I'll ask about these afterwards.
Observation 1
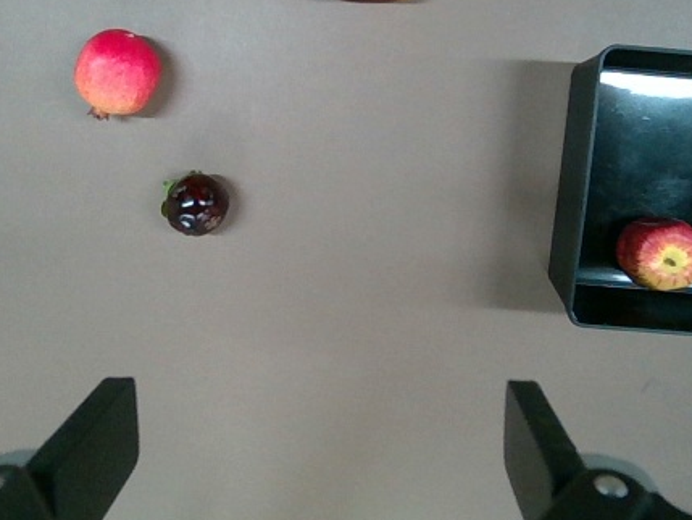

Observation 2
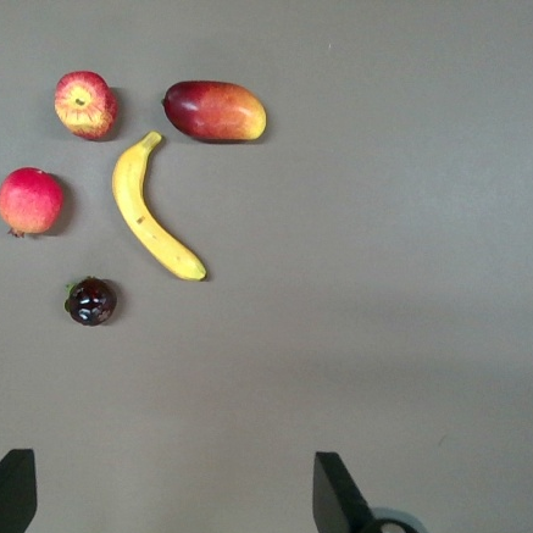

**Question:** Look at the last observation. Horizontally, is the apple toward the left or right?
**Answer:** left

